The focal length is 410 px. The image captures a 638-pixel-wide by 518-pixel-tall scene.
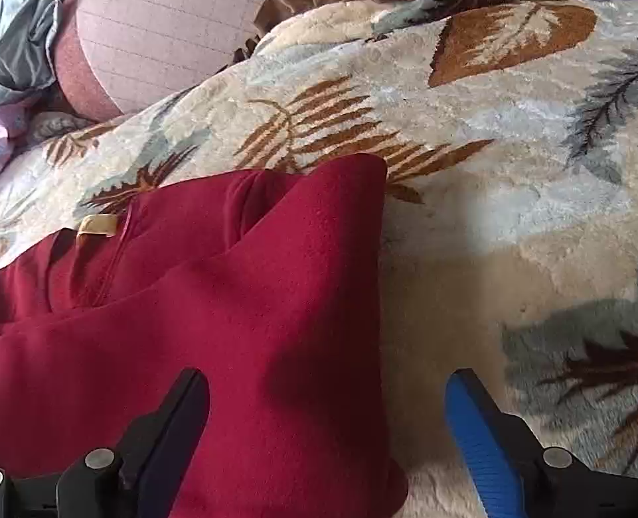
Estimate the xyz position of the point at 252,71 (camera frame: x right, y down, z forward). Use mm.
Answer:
(-60, -171, 343)

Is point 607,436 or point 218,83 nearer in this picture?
point 607,436

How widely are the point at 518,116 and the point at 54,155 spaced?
0.51 m

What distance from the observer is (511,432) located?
0.08 m

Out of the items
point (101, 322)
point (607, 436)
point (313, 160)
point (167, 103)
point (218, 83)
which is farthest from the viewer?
point (167, 103)

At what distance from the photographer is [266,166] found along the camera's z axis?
25.6 centimetres

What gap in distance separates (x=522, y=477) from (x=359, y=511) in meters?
0.06

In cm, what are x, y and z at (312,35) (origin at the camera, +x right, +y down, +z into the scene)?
(-0.6, -20.5, 33.5)

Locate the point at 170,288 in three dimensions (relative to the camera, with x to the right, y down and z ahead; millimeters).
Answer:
(-74, 14, 195)

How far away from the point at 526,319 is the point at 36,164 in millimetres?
567

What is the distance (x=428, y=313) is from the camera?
0.537 ft

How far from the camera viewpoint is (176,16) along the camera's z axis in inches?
14.53

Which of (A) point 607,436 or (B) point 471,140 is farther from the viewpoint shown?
(B) point 471,140

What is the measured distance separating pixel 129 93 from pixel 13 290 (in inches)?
10.92

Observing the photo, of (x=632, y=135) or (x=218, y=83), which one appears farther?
(x=218, y=83)

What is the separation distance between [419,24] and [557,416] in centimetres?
30.7

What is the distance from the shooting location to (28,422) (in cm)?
18.3

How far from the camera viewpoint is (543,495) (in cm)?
6.3

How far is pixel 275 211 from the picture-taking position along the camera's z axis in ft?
0.59

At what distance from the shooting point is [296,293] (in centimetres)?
15.1

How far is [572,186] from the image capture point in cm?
16.4

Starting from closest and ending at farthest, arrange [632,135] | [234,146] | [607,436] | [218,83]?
[607,436] → [632,135] → [234,146] → [218,83]

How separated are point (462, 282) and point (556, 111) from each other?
12.5cm
